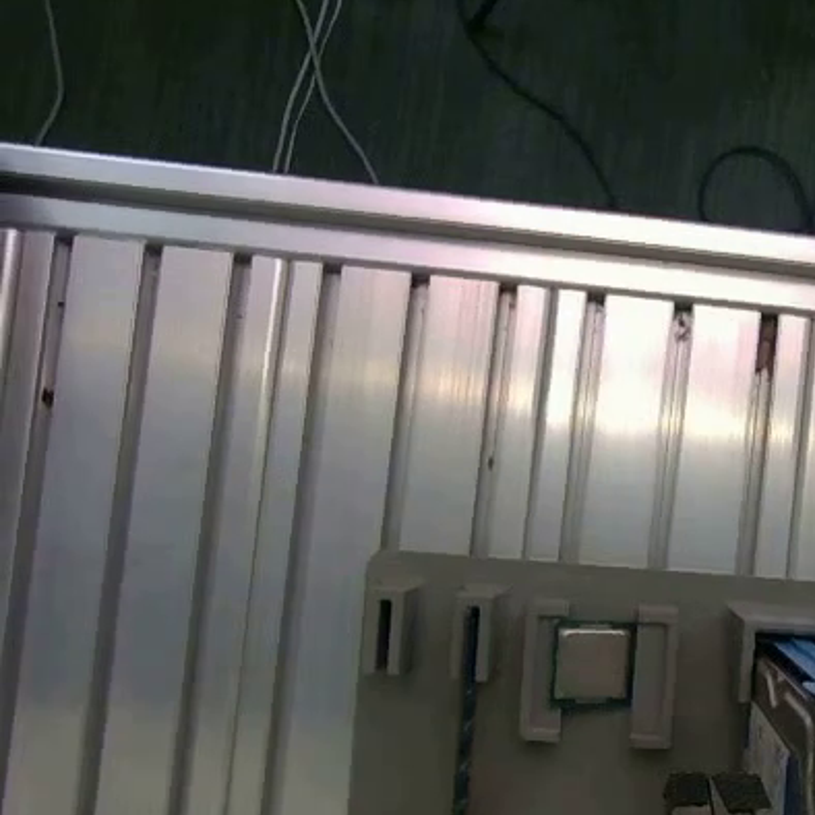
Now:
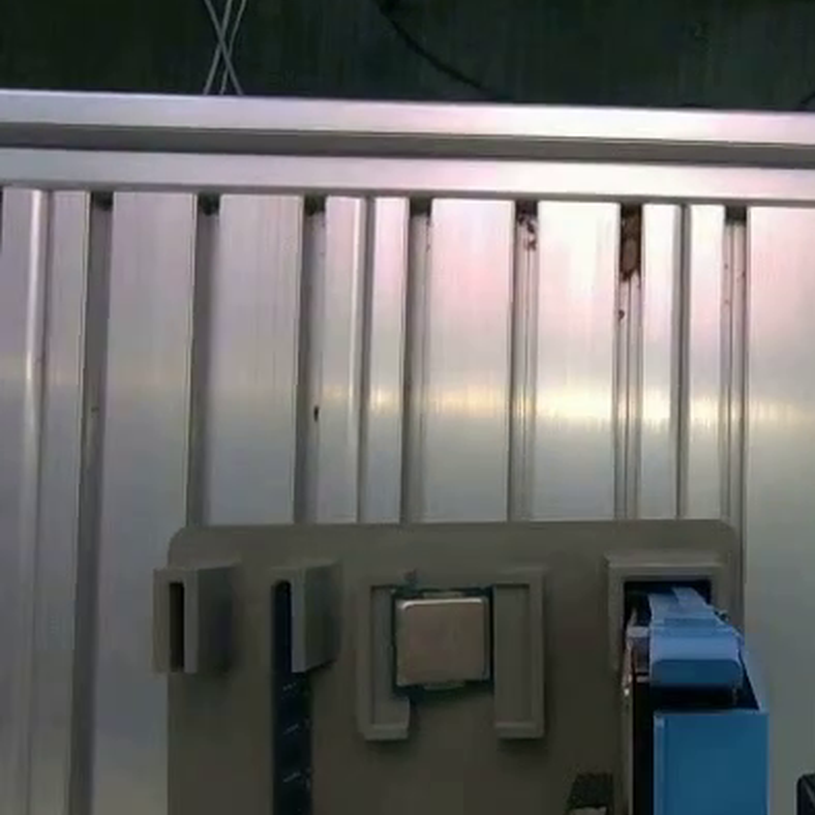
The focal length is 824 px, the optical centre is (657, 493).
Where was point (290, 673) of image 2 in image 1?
[473, 682]
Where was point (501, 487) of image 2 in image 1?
[644, 537]
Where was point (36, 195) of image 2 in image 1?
[278, 263]
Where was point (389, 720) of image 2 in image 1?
[545, 725]
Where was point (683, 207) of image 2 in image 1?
[812, 319]
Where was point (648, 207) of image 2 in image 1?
[783, 316]
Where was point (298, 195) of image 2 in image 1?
[496, 281]
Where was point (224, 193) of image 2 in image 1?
[434, 274]
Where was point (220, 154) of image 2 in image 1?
[431, 238]
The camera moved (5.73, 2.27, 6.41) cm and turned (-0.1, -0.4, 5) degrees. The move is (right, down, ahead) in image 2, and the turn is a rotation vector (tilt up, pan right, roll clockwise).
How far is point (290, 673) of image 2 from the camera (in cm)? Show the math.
Match in image 1: (473, 682)
Lens distortion: small
Without the rotation = (473, 682) rotated by (0.1, 0.4, -5) degrees = (496, 695)
Disparity in x = 496 − 290 = 206 px
Pixels from centre = 496 − 657 = -161 px
Depth = (focal length × move right − pixels from centre × move ahead) ÷ disparity = (824 × 5.73 − (-161) × 6.41) ÷ 206 = (4721.52 − (-1032.01)) ÷ 206 = 5753.53 ÷ 206 = 27.9 cm
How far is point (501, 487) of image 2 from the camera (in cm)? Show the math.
Match in image 1: (644, 537)
Lens distortion: small
Without the rotation = (644, 537) rotated by (0.1, 0.4, -5) degrees = (654, 536)
Disparity in x = 654 − 501 = 153 px
Pixels from centre = 654 − 657 = -3 px
Depth = (focal length × move right − pixels from centre × move ahead) ÷ disparity = (824 × 5.73 − (-3) × 6.41) ÷ 153 = (4721.52 − (-19.23)) ÷ 153 = 4740.75 ÷ 153 = 31.0 cm
